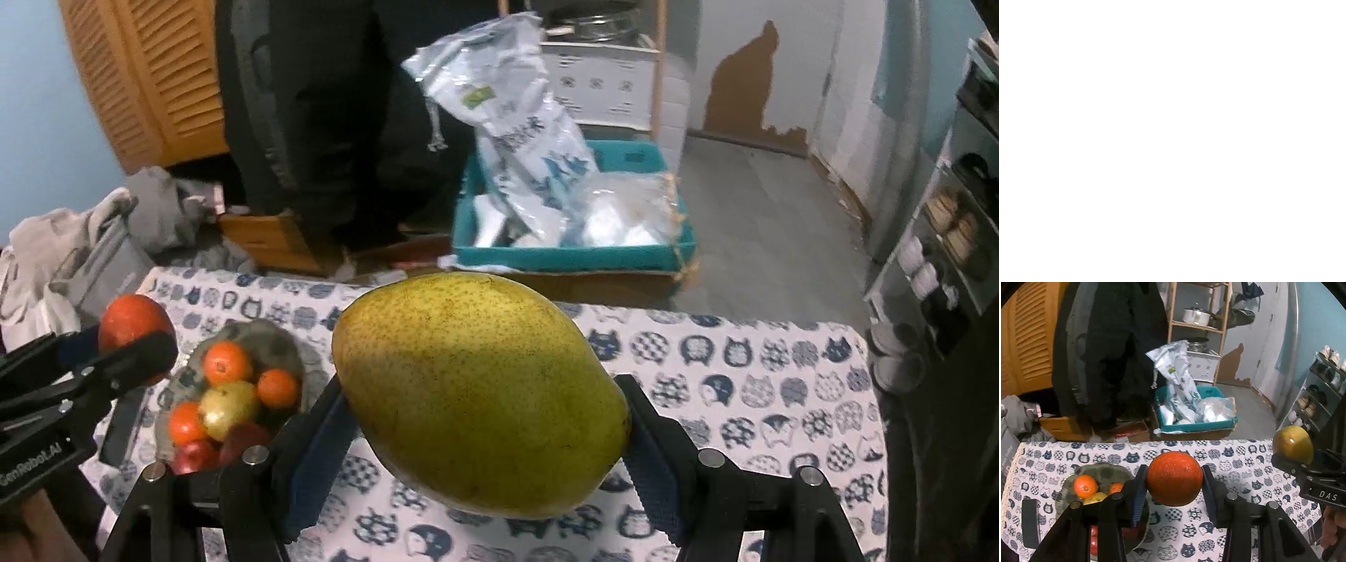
Q1. Tell me the distance from the viewpoint to the mango located at (x=1293, y=445). Measure in cm. Leave out the unit.
A1. 12.6

Q2. Let me know the depth of pixel (x=1221, y=486). Measure in cm. Leave out the unit.
A2. 8.2

Q3. How far is pixel (x=1114, y=358) located from the mango located at (x=1293, y=445) in cm? Leave out the unit.
A3. 53.1

Q4. depth from camera for pixel (x=1273, y=400)
Measure in cm. Leave out the unit.
A4. 149.4

Q5. Need to know the nearer one: pixel (x=1249, y=415) or pixel (x=1222, y=408).
A5. pixel (x=1222, y=408)

